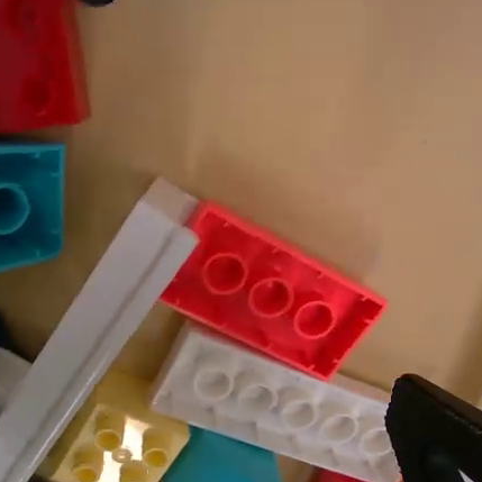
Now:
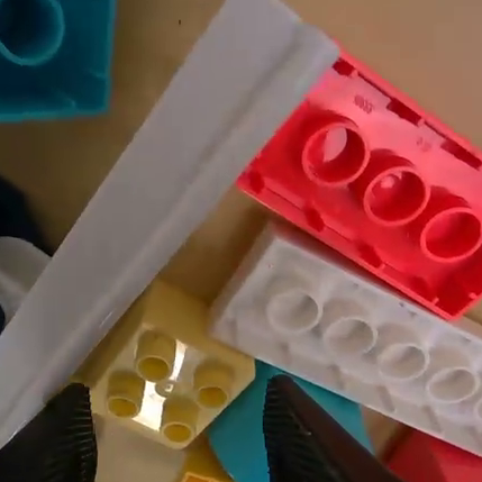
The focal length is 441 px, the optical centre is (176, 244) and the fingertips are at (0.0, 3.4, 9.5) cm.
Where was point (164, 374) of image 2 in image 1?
[116, 444]
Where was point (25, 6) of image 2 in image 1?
[2, 195]
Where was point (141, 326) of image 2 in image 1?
[96, 407]
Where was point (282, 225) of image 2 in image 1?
[195, 323]
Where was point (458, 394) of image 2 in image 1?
[346, 436]
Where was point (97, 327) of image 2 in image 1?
[64, 414]
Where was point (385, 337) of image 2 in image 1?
[284, 397]
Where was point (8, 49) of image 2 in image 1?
out of view
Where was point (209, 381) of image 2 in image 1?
[153, 446]
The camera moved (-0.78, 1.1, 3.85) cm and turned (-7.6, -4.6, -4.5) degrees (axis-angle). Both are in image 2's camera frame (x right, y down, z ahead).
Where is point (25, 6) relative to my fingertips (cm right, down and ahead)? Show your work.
Match in image 1: (2, 195)
Lens distortion: small
With the camera's turn undone = (2, 195) rotated by (7.6, 4.6, 4.5) degrees = (45, 125)
Disparity in y = 125 - 6 = 119 px
Pixels from centre = 125 - 244 = -119 px
Depth = (focal length * move down - pixels from centre * move ahead) / disparity = (441 * 1.1 - (-119) * 3.85) / 119 = (485.1 - (-458.15)) / 119 = 943.25 / 119 = 7.9 cm
Right of the camera = (x - centre x) * depth / focal length = (25 - 176) * 7.9 / 441 = -2.7 cm
Down from the camera = (y - centre y) * depth / focal length = (6 - 244) * 7.9 / 441 = -4.3 cm
Offset = (right, down, depth) - fingertips = (-2.7, -4.3, 7.9) - (0.0, 3.4, 9.5) = (-2.7, -7.7, -1.6) cm
Is that point where the fingertips would close? no
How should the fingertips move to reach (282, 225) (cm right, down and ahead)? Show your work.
Match in image 1: (195, 323)
Lens distortion: small
With the camera's turn undone = (195, 323) rotated by (7.6, 4.6, 4.5) degrees = (226, 267)
Disparity in x = 226 - 282 = -56 px
Pixels from centre = 226 - 176 = 50 px
Depth = (focal length * move right - pixels from centre * move ahead) / disparity = (441 * (-0.78) - 50 * 3.85) / (-56) = (-343.98 - 192.5) / (-56) = -536.48 / (-56) = 9.6 cm
Right of the camera = (x - centre x) * depth / focal length = (282 - 176) * 9.6 / 441 = 2.3 cm
Down from the camera = (y - centre y) * depth / focal length = (225 - 244) * 9.6 / 441 = -0.4 cm
Offset = (right, down, depth) - fingertips = (2.3, -0.4, 9.6) - (0.0, 3.4, 9.5) = (2.3, -3.8, 0.1) cm
Is that point where the fingertips would close? no
